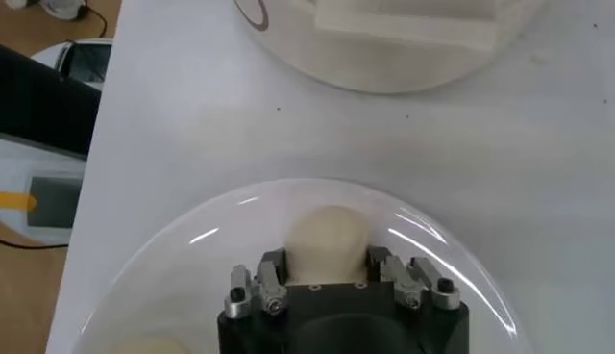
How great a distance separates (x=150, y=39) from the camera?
11.27 inches

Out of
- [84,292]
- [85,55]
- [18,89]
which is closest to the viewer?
[84,292]

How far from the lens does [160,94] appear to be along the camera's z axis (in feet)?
0.902

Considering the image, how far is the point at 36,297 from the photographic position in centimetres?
91.5

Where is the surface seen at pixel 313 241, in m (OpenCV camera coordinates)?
(0.002, 0.042, 0.225)

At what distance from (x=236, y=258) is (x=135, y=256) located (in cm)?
7.0

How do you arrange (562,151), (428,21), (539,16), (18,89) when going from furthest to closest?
(18,89), (539,16), (562,151), (428,21)

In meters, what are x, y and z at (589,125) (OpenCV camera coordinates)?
(0.247, -0.051, 0.277)

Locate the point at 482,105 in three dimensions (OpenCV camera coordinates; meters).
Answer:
(0.154, -0.069, 0.280)

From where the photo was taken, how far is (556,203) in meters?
0.261

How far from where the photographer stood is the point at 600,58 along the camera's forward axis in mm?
292

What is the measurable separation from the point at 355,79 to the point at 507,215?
168 mm

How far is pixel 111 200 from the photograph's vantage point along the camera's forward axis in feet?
0.829

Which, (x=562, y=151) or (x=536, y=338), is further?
(x=562, y=151)

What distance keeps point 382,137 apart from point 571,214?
167 mm

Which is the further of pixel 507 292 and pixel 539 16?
pixel 539 16

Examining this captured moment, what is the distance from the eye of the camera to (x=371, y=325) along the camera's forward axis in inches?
5.11

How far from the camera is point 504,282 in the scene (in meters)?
0.246

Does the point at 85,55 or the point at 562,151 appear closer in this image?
the point at 562,151

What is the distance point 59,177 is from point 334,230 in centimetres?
80.4

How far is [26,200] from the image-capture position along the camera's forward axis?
73.7cm

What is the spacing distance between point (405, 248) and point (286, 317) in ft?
0.410

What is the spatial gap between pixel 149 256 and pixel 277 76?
179mm
